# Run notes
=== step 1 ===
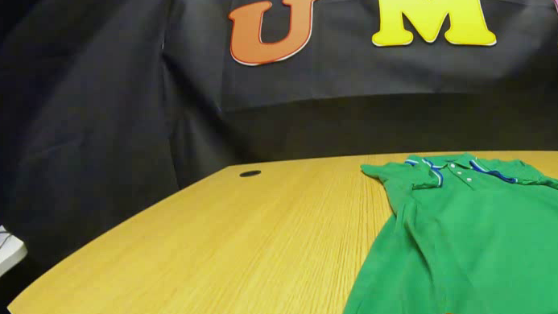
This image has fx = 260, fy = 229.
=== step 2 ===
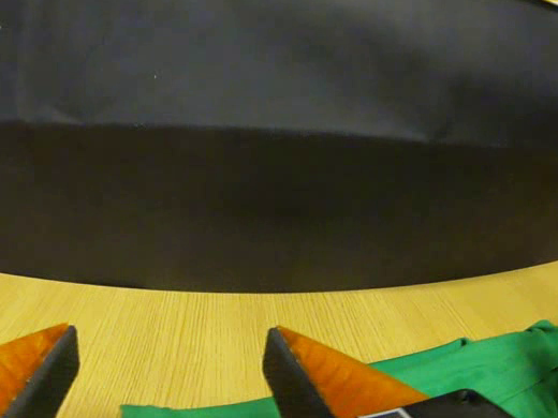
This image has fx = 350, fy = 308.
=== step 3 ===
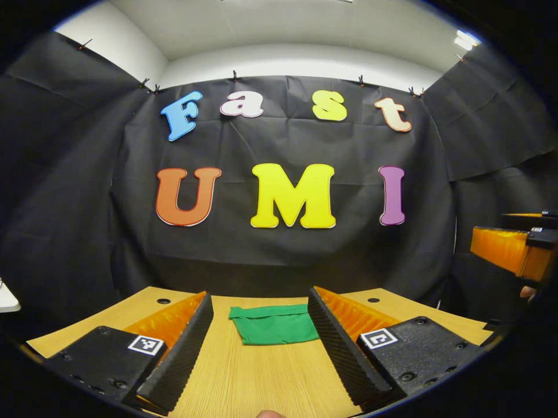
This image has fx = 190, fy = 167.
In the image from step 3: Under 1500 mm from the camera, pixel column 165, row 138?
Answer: Yes
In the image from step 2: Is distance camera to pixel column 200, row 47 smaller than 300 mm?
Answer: Yes
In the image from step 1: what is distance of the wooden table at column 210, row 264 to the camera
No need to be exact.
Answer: 247 mm
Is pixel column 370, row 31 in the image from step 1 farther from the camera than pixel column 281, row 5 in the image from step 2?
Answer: Yes
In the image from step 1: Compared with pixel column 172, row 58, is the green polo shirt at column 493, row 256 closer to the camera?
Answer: Yes
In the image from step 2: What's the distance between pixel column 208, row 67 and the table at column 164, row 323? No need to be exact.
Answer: 239 mm
